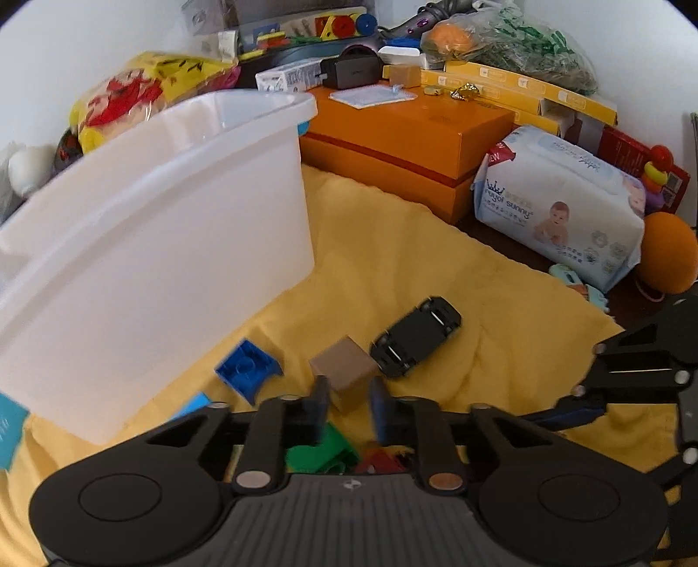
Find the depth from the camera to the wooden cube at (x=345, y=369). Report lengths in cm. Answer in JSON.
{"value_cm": 17.5}

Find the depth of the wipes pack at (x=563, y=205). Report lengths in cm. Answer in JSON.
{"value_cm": 21.4}

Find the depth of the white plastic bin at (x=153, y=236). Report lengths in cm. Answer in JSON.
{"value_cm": 13.5}

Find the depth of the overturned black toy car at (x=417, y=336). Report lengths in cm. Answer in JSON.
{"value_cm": 19.5}

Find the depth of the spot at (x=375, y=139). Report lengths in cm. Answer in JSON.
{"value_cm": 28.8}

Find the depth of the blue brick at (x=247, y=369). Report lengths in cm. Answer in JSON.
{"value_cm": 19.5}

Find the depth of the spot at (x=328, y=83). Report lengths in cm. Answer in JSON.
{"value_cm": 32.6}

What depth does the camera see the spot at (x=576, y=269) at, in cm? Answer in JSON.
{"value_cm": 23.9}

